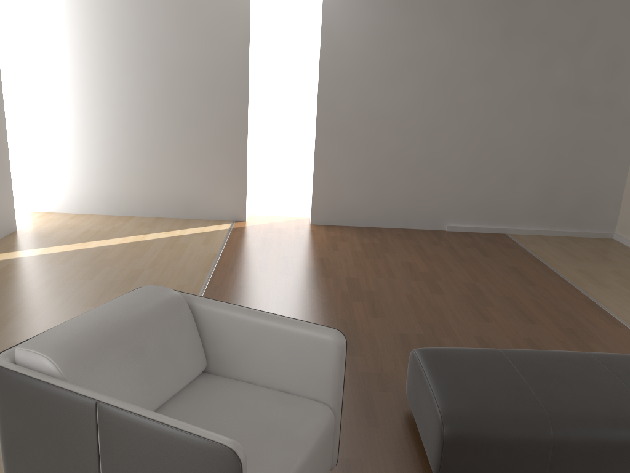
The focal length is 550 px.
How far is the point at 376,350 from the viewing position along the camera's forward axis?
128 inches

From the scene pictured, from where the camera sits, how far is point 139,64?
5447 millimetres

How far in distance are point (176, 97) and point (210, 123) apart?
417 mm

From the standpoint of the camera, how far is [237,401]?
2.02m

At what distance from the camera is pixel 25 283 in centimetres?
394

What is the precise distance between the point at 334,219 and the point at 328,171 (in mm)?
532

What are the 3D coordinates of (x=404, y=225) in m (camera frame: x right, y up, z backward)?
(0.98, 0.13, -5.99)

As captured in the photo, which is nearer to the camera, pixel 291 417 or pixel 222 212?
pixel 291 417

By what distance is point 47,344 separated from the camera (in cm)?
169

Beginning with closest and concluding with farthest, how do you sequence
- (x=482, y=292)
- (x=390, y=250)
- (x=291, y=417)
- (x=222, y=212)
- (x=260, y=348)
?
(x=291, y=417)
(x=260, y=348)
(x=482, y=292)
(x=390, y=250)
(x=222, y=212)

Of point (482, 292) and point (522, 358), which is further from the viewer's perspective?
point (482, 292)

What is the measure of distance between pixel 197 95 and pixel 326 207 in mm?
1778

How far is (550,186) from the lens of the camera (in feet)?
19.4

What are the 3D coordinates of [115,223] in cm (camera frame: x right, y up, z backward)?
(-203, 13, -556)

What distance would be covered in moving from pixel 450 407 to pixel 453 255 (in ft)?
10.3

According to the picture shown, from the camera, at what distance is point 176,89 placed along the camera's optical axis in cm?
552

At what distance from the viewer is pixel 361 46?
17.9ft

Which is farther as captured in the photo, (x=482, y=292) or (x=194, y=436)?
(x=482, y=292)

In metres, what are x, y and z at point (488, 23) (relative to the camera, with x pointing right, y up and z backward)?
(1.72, 2.12, -5.43)

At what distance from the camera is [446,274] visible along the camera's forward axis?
4.61m

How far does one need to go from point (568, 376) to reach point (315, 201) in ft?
12.5

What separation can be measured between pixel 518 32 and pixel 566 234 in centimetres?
223

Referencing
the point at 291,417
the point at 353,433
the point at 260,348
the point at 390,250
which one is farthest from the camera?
the point at 390,250
